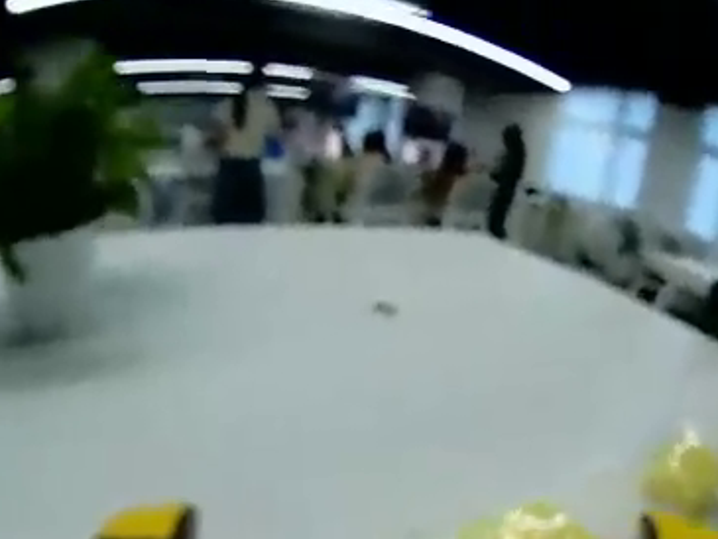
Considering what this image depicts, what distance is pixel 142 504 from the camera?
8.57 inches

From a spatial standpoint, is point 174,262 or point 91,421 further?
point 174,262

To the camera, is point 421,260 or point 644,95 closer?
point 421,260

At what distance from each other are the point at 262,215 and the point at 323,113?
1.124 metres

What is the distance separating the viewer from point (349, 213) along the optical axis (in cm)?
277.9

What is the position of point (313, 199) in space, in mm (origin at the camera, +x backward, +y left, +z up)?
(-3252, 366, 557)

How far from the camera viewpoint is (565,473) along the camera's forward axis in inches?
11.12

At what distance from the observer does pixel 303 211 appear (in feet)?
11.010

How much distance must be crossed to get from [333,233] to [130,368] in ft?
2.343

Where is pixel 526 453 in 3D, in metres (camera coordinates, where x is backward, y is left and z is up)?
(-0.310, -0.142, -0.158)

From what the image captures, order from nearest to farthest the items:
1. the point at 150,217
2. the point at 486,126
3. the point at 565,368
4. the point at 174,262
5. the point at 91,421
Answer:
1. the point at 91,421
2. the point at 565,368
3. the point at 174,262
4. the point at 150,217
5. the point at 486,126

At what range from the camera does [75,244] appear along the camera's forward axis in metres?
0.395

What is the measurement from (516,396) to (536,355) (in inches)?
4.85

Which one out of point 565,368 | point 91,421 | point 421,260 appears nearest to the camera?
point 91,421

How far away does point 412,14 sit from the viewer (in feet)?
11.794

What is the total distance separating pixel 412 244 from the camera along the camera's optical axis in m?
1.032

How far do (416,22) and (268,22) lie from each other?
1.895m

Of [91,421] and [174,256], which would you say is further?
[174,256]

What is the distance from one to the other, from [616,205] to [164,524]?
4848mm

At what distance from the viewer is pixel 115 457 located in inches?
9.94

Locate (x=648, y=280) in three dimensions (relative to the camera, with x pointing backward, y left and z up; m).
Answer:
(-1.958, -1.653, -0.018)

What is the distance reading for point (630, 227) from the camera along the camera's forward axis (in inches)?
141.16

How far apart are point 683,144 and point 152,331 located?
15.477 feet
